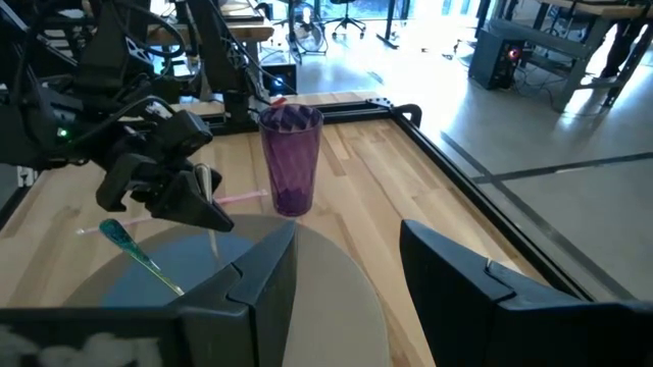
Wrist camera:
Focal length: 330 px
quick check: the thin pink stick at <240, 198> or the purple cup at <291, 158> closer to cam? Use a full sentence.
Answer:
Between the thin pink stick at <240, 198> and the purple cup at <291, 158>, the one more in the foreground is the purple cup.
Tell me the width of the purple cup at <291, 158> in the real world. Use a full sentence.
Answer:
The purple cup at <291, 158> is approximately 7.5 cm in width.
What's the distance to the teal handle at <129, 240> from the camera position? Use a full sentence.
Answer:
From the viewpoint of this photo, the teal handle at <129, 240> is 36.6 cm away.
I'm wondering how far the teal handle at <129, 240> is from the thin pink stick at <240, 198>. Use a full sentence.
Answer:
The straight-line distance between the thin pink stick at <240, 198> and the teal handle at <129, 240> is 21.1 cm.
